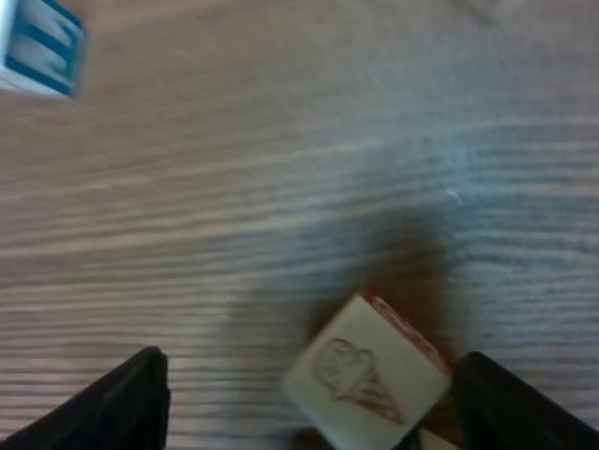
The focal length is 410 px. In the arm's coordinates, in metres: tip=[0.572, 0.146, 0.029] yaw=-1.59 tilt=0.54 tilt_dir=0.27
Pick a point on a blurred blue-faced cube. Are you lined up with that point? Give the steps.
Blurred blue-faced cube: pixel (23, 45)
Where the gripper would land: (321, 372)
Error right in the image ~ -0.105 m
Error up in the image ~ 0.097 m
Image right, in the arm's axes = (cos(yaw), sin(yaw)) = (cos(-1.59), sin(-1.59)) = (-0.019, -1.000)
Image up, in the arm's axes = (-sin(yaw), cos(yaw)) = (1.000, -0.019)
Move = error right * image right + error up * image up = -0.105 * (-0.019, -1.000) + 0.097 * (1.000, -0.019) = (0.099, 0.103) m
Goal = tip + move = (0.572, 0.146) + (0.099, 0.103) = (0.671, 0.249) m
Length of the move = sqrt(0.099**2 + 0.103**2) = 0.143 m
Lined up (within 0.02 m)? 0.143 >= 0.02, so no
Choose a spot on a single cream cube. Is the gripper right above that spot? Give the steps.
Single cream cube: pixel (362, 374)
Where the gripper would land: (321, 372)
Error right in the image ~ 0.010 m
Error up in the image ~ 0.000 m
Image right, in the arm's axes = (cos(yaw), sin(yaw)) = (cos(-1.59), sin(-1.59)) = (-0.019, -1.000)
Image up, in the arm's axes = (-sin(yaw), cos(yaw)) = (1.000, -0.019)
Move = error right * image right + error up * image up = 0.010 * (-0.019, -1.000) + 0.000 * (1.000, -0.019) = (0.000, -0.010) m
Goal = tip + move = (0.572, 0.146) + (0.000, -0.010) = (0.572, 0.136) m
Length of the move = sqrt(0.000**2 + (-0.010)**2) = 0.010 m
Lined up (within 0.02 m)? 0.010 < 0.02, so yes
